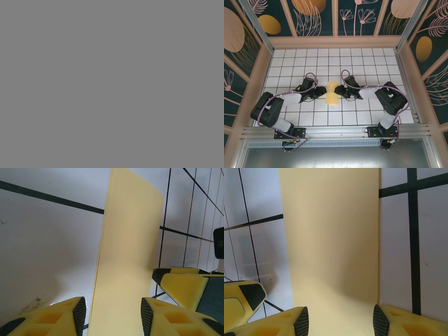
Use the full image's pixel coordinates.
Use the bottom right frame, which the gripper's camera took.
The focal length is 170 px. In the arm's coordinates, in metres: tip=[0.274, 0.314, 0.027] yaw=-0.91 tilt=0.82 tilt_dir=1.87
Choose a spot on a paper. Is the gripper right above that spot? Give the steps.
Paper: pixel (331, 233)
Where the gripper would land: (359, 304)
Gap right in the picture ≈ -0.022 m
Gap up in the picture ≈ 0.042 m
Picture right, in the arm's axes = (cos(yaw), sin(yaw)) = (cos(-0.91), sin(-0.91)) = (0.614, -0.790)
Picture up, in the arm's axes = (-sin(yaw), cos(yaw)) = (0.790, 0.614)
Move = gap right × picture right + gap up × picture up = -0.022 × (0.614, -0.790) + 0.042 × (0.790, 0.614) = (0.020, 0.043) m
Goal = tip + move = (0.274, 0.314) + (0.020, 0.043) = (0.294, 0.357) m
Length of the move = √(0.020² + 0.043²) = 0.047 m
Lined up (within 0.02 m)? 0.047 ≥ 0.02, so no
